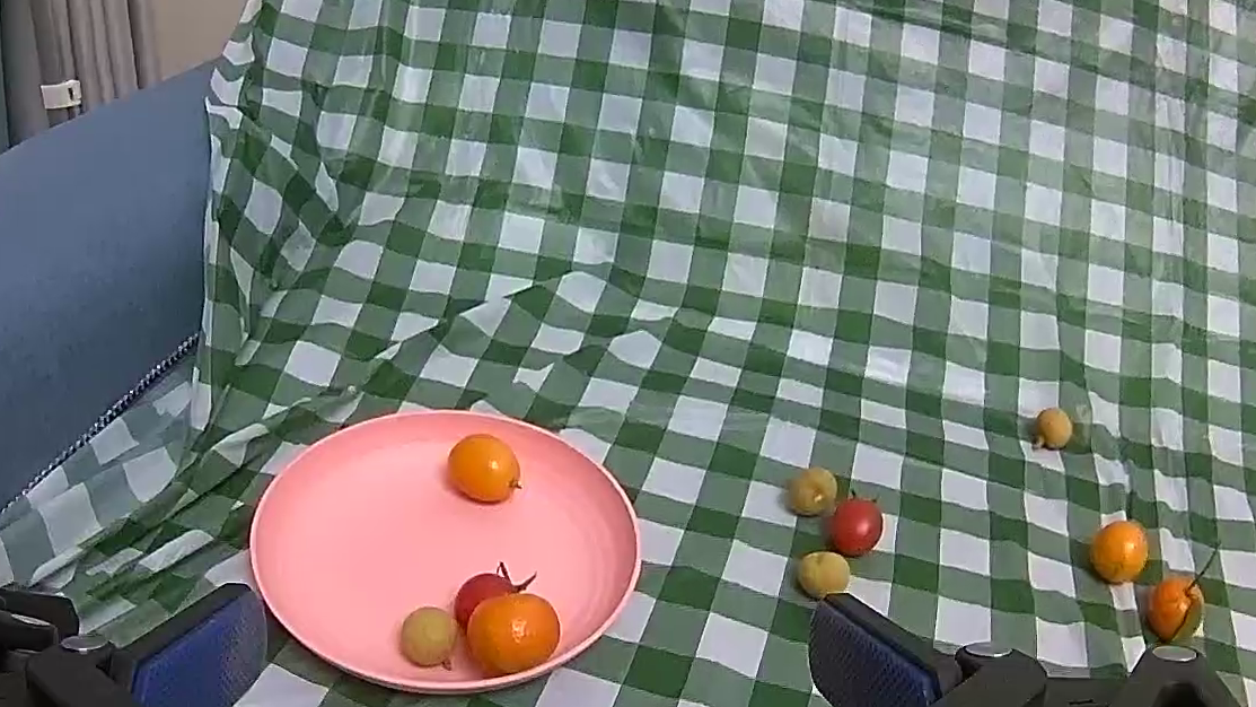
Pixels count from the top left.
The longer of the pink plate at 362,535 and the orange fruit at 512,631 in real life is the pink plate.
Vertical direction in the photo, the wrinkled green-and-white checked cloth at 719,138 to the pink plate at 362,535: down.
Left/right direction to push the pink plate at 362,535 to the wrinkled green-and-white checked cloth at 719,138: right.
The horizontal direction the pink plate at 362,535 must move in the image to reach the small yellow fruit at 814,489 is right.
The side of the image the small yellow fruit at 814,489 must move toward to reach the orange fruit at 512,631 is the left.
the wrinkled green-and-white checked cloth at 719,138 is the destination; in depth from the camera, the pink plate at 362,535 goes farther
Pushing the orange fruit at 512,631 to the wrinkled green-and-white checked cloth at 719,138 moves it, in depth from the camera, farther
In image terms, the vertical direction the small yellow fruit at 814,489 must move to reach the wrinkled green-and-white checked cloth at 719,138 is up.
